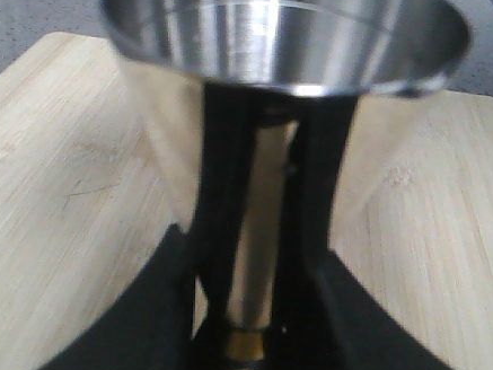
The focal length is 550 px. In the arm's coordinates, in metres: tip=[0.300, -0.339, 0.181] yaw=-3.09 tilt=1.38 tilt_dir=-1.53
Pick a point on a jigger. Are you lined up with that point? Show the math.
Jigger: pixel (283, 68)
Going straight down, the gripper lands at: (243, 266)
Gap right in the picture ≈ 0.004 m
Gap up in the picture ≈ -0.004 m
Picture right, in the arm's axes = (cos(yaw), sin(yaw)) = (cos(-3.09), sin(-3.09)) = (-0.999, -0.052)
Picture up, in the arm's axes = (-sin(yaw), cos(yaw)) = (0.052, -0.999)
Move = gap right × picture right + gap up × picture up = 0.004 × (-0.999, -0.052) + (-0.004) × (0.052, -0.999) = (-0.004, 0.004) m
New position = tip + move = (0.300, -0.339) + (-0.004, 0.004) = (0.296, -0.335) m
Length of the move = √((-0.004)² + 0.004²) = 0.006 m
Lined up (within 0.02 m)? 0.006 < 0.02, so yes
